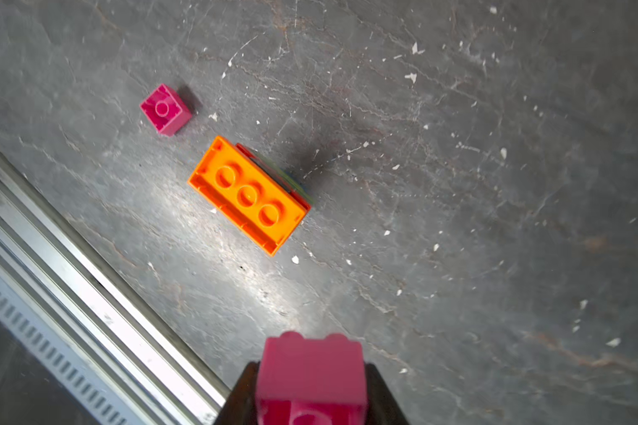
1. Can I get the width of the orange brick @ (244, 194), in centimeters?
3.3cm
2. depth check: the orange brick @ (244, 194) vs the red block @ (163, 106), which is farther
the red block
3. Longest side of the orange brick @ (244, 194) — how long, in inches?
2.6in
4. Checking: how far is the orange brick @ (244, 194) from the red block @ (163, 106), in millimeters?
171mm
